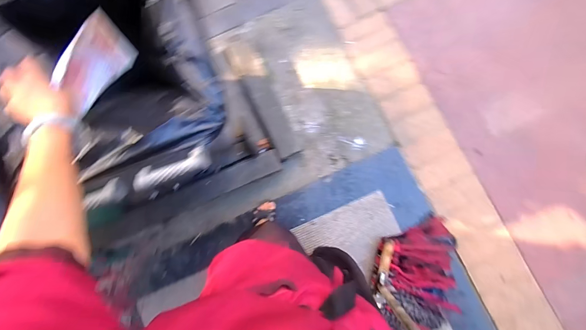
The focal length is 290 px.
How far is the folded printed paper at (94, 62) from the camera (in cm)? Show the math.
Edges: (115, 25), (54, 87)
True size ~ 16.2 cm
Size in the image = sqrt((115 - 54)**2 + (87 - 25)**2) = 87 px
Depth = focal length * true size / size in the image = 290 * 16.2 / 87 = 54.0 cm
